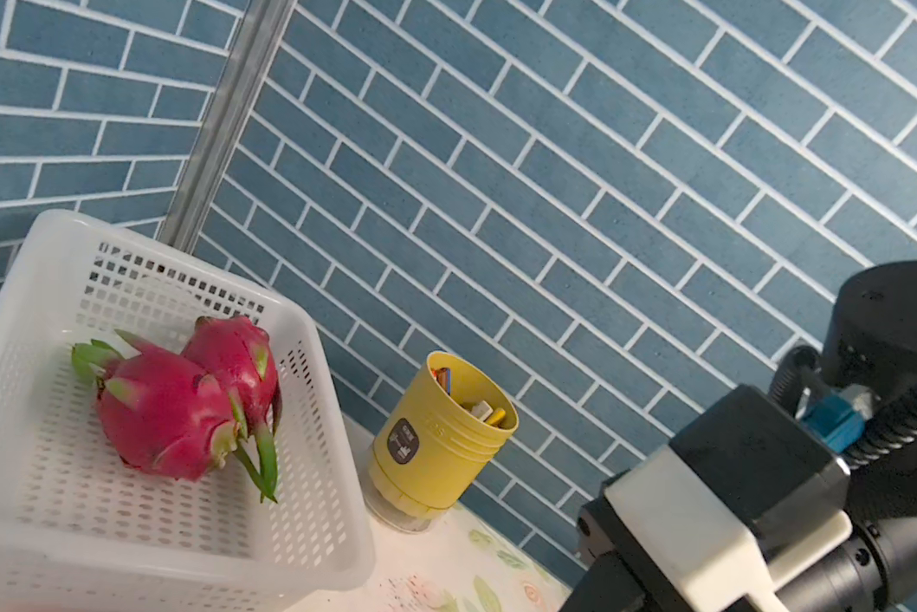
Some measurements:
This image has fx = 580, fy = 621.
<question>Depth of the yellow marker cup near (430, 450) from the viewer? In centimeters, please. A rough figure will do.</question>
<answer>57</answer>
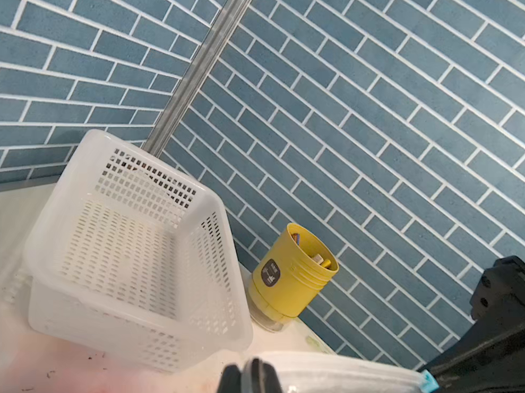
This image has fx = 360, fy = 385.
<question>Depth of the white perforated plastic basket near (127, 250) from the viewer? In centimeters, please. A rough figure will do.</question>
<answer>56</answer>
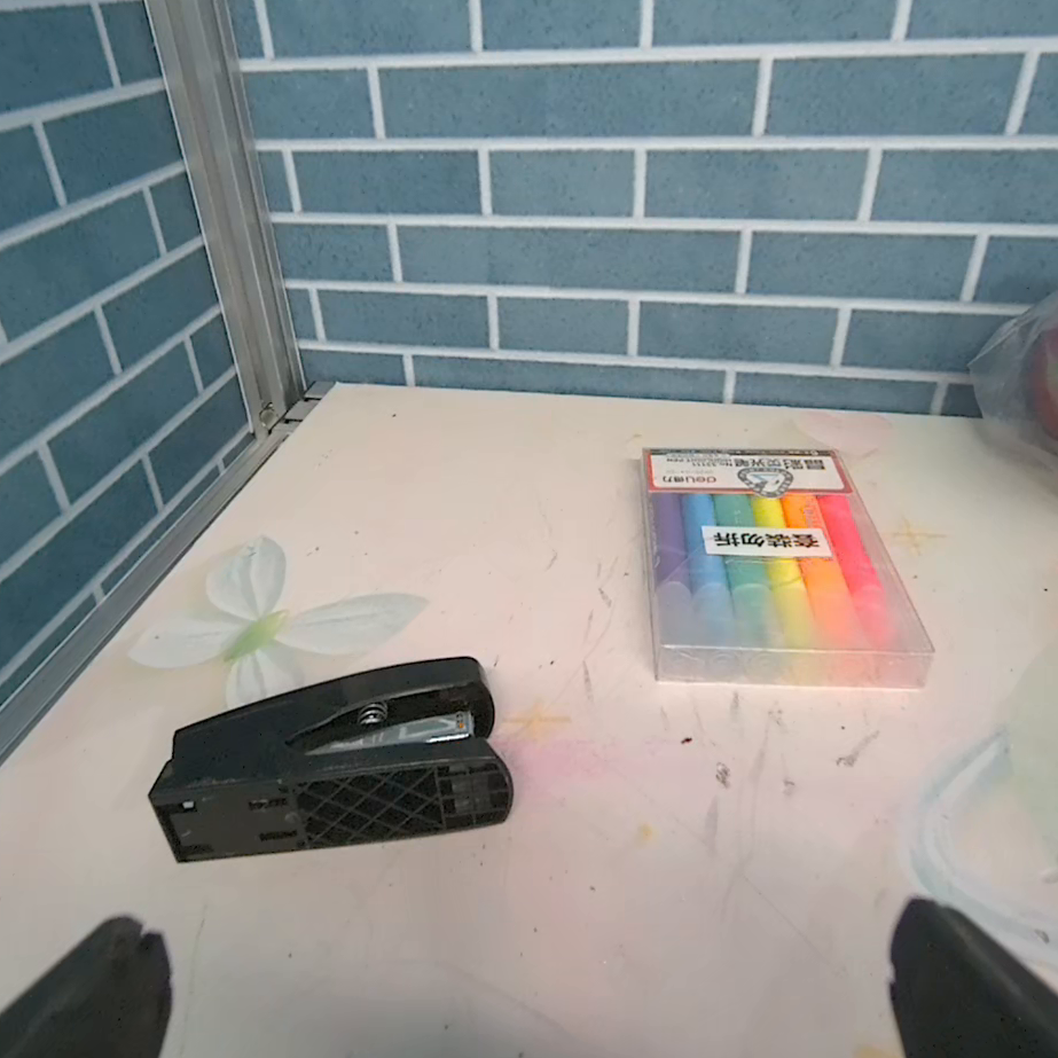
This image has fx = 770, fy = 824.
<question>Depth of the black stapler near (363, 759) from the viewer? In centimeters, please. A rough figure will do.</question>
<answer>23</answer>
